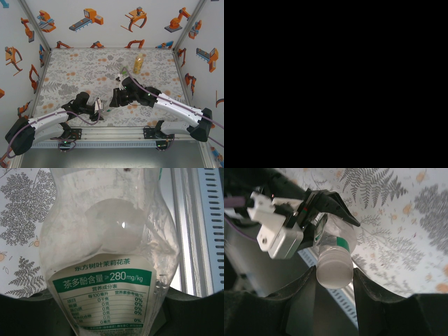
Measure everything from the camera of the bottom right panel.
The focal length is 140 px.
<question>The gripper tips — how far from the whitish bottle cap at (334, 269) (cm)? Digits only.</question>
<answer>1.4</answer>
